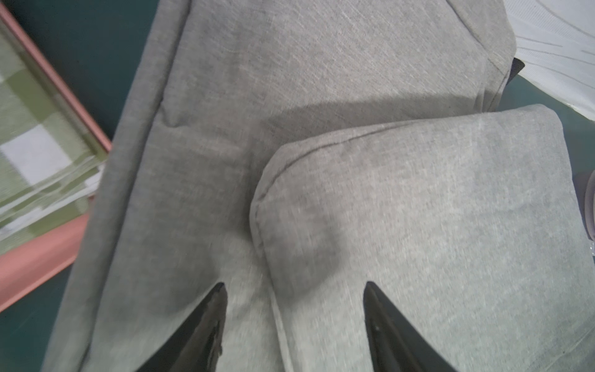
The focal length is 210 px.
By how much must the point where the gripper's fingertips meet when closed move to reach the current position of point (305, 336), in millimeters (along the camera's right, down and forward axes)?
(5, 25, 13)

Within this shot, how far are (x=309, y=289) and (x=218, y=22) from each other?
0.448ft

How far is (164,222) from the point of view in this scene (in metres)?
0.099

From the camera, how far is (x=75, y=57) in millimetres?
130

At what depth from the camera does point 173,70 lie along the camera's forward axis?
0.323ft

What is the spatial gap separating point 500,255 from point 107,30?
321 mm

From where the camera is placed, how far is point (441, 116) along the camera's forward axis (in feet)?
0.548

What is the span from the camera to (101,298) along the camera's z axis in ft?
0.299

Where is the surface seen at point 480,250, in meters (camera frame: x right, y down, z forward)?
(0.137, 0.048, 0.153)

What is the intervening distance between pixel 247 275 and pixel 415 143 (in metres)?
0.122

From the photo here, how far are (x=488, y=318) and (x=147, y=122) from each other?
0.258m

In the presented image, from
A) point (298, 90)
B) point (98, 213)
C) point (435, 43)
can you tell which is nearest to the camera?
point (98, 213)

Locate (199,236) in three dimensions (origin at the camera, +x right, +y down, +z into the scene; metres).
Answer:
(-0.049, 0.026, 0.106)

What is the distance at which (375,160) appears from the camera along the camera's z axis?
117 millimetres

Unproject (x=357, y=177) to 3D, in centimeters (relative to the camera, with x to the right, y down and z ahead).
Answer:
(3.4, -0.2, 11.4)

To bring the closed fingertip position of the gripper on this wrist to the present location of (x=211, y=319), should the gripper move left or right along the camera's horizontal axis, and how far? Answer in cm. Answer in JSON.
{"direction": "left", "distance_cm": 3.2}

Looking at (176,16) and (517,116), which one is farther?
(517,116)

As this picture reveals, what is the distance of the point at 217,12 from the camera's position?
4.08 inches

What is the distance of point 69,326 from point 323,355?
0.115m

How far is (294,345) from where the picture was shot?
0.107 meters

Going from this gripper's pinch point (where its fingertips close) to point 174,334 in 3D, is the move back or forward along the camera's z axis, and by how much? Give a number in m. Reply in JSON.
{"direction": "back", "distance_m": 0.029}

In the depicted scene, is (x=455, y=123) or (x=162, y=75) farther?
(x=455, y=123)

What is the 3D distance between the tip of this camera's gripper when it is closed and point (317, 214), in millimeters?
40

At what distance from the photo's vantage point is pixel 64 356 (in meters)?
0.086

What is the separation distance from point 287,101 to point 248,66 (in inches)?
1.03

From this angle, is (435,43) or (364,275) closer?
(364,275)

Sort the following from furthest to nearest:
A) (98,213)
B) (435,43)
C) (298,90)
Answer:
(435,43) > (298,90) > (98,213)
